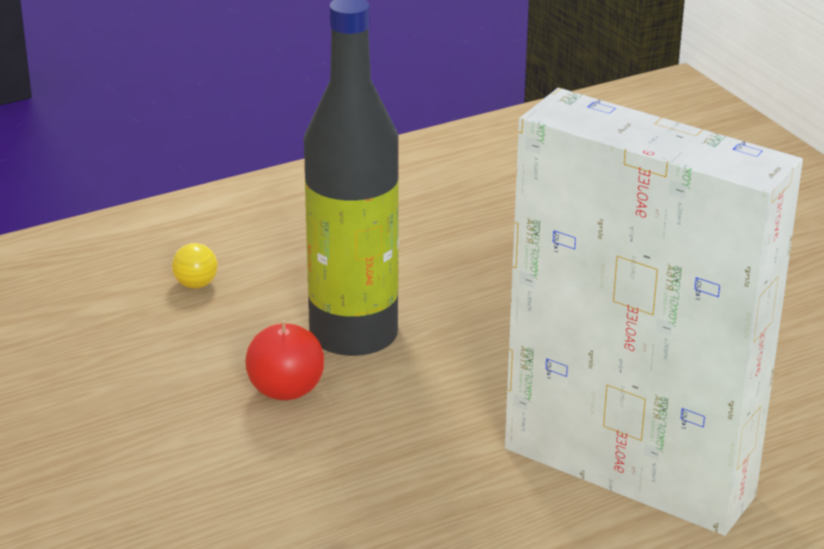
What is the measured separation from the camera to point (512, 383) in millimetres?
1394

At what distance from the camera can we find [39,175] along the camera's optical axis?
123.76 inches

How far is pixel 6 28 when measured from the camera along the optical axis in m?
3.288

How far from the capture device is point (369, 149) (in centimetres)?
143.7

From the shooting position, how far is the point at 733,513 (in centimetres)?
134.6

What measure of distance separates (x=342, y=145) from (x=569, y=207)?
228 mm

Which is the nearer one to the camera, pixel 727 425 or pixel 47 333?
pixel 727 425

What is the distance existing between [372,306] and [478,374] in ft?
0.341

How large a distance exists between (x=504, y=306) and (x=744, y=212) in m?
0.422

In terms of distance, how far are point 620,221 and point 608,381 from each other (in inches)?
5.32

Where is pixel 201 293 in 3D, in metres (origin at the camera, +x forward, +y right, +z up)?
(1.614, -0.185, -0.017)

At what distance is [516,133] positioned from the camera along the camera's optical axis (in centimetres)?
186.7

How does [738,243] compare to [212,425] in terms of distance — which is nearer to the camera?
[738,243]

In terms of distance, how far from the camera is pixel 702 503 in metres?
1.343

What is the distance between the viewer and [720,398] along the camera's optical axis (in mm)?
1289

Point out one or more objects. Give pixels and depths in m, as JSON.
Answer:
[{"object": "box", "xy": [646, 304], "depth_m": 1.287}]

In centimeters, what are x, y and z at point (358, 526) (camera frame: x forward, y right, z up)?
(135.3, -3.9, -18.5)

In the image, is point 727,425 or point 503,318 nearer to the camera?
point 727,425
